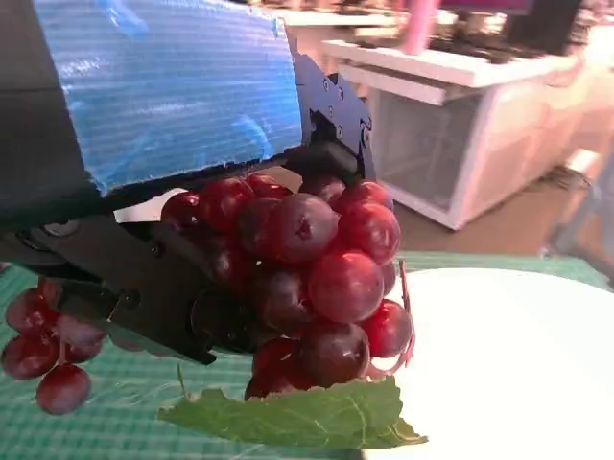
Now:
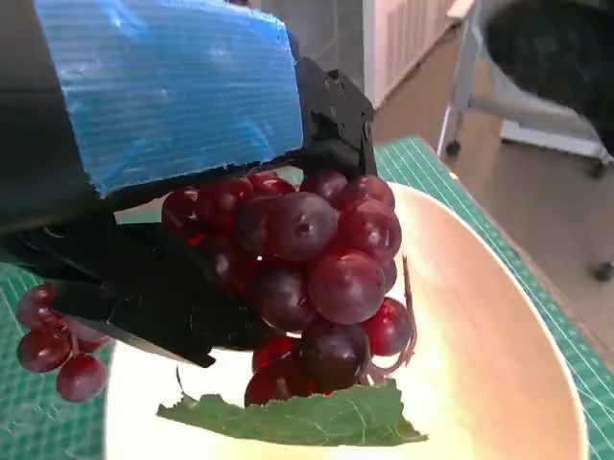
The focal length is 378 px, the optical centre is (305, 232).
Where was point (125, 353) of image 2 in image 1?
hidden
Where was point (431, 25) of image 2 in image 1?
[520, 173]
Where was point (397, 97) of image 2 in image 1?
[478, 225]
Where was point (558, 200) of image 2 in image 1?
out of view
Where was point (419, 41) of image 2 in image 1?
[509, 182]
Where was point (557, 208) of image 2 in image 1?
out of view
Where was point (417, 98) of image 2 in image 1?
[498, 232]
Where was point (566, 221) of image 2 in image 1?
out of view
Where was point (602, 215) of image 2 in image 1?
out of view
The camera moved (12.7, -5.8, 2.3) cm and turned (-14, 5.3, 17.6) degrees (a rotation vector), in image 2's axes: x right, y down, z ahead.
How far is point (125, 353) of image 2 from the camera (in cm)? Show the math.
Match in image 1: hidden, so can't triangulate
Depth ≈ 21.6 cm
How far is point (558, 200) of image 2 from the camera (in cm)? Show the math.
Match in image 1: out of view, so can't triangulate
Depth ≈ 127.8 cm
